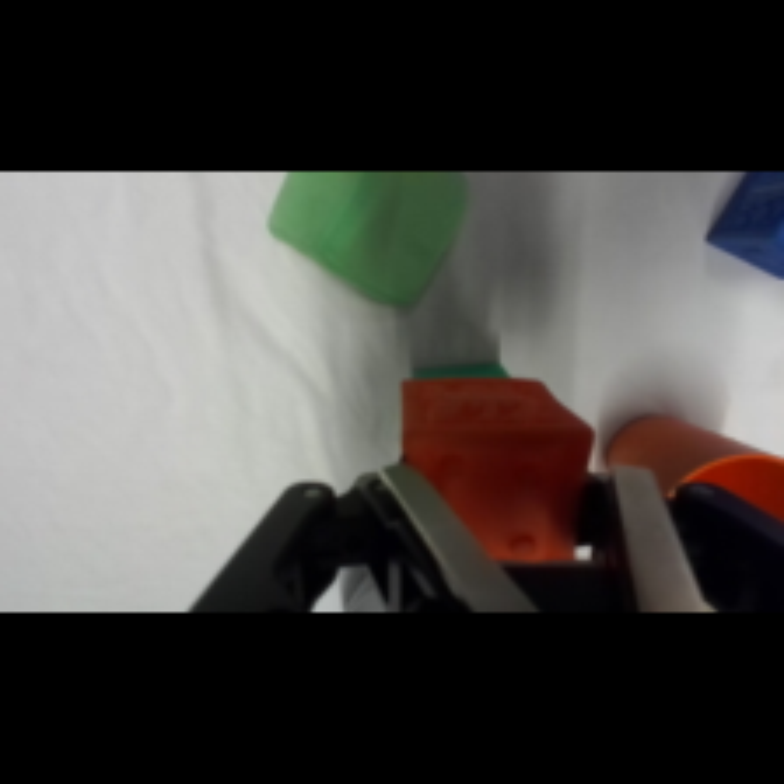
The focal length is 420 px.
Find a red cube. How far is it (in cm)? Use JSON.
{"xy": [495, 460], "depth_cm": 12.4}
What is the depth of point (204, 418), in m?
0.294
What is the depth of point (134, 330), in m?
0.278
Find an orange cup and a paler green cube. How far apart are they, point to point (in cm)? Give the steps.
Orange cup: at (691, 460), depth ≈ 21.6 cm
Paler green cube: at (372, 229), depth ≈ 21.6 cm
Offset across the image ≈ 20.1 cm
Depth offset = 21.6 - 21.6 = 0.0 cm
Straight-line distance = sqrt(offset across the image^2 + depth offset^2) = sqrt(20.1^2 + 0.0^2) = 20.1 cm
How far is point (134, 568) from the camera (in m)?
0.334
